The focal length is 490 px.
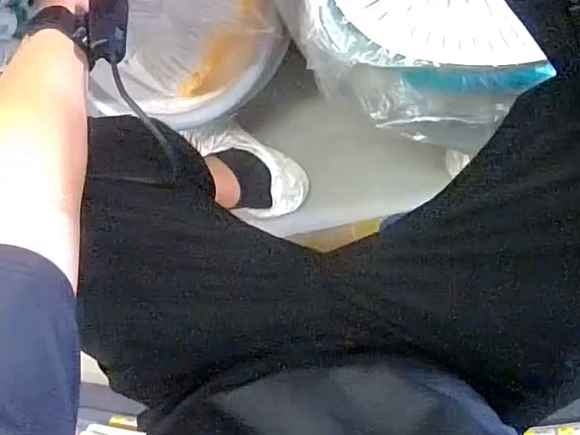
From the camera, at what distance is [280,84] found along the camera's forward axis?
75.3cm

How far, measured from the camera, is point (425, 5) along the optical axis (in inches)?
16.95

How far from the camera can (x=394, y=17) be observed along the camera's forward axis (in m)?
0.426

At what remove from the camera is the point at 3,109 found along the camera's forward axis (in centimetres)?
29.5

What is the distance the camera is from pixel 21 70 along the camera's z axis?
0.318m

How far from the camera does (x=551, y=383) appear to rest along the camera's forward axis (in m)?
0.374

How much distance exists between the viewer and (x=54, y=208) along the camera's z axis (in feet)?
0.939
